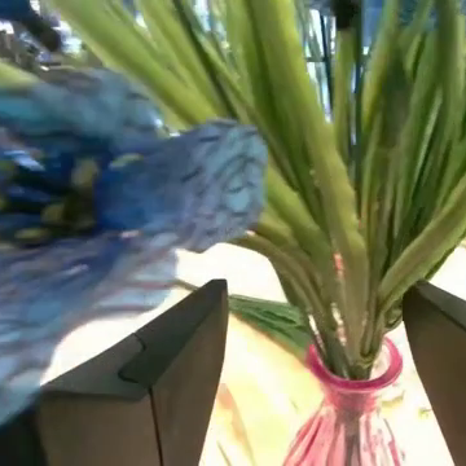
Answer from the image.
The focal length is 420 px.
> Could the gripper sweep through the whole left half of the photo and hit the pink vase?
No.
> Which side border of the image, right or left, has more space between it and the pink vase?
Left.
